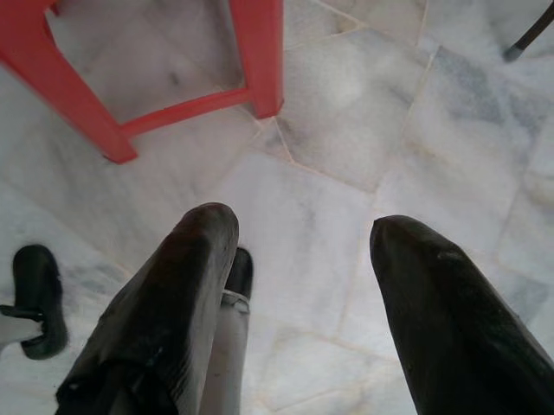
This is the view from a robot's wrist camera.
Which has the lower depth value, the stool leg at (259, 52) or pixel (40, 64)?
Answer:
pixel (40, 64)
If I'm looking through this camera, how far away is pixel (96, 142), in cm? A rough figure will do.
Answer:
50
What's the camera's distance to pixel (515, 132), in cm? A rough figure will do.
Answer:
70
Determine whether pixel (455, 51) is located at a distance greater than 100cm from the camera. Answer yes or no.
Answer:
no
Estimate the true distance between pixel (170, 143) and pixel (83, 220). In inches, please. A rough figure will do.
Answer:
8
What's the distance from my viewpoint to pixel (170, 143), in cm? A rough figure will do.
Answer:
63
